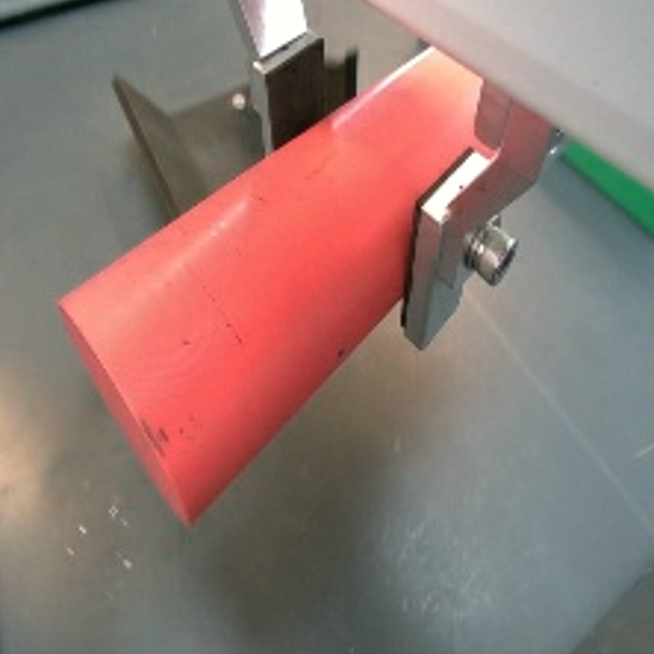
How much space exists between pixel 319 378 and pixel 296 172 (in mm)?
45

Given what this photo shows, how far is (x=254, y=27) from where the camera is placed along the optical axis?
0.467ft

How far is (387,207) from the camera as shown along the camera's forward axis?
13.3cm

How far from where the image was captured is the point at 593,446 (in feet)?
0.695

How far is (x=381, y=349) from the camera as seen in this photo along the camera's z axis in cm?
23.9

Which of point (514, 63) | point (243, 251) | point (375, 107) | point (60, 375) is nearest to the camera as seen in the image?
point (514, 63)

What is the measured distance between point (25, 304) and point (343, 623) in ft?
0.689

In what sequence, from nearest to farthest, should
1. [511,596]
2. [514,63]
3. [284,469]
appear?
1. [514,63]
2. [511,596]
3. [284,469]

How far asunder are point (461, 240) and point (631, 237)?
0.221 metres

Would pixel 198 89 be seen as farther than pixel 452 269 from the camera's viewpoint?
Yes

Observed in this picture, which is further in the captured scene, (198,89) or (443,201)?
(198,89)

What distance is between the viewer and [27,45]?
383 millimetres

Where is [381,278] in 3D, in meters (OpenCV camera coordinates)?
(0.016, -0.011, 0.134)

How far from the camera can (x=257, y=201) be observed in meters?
0.125

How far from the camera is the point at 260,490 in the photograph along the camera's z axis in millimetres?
203

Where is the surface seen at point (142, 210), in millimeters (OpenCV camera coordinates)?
(-115, -54, 288)

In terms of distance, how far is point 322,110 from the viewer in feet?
0.547

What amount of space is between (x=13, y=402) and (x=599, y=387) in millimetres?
290

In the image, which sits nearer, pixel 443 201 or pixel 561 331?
pixel 443 201

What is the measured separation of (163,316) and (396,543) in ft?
0.424

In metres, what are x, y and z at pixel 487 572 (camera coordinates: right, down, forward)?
(0.066, 0.076, 0.185)

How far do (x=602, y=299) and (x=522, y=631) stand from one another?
152mm

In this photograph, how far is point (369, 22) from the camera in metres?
0.405
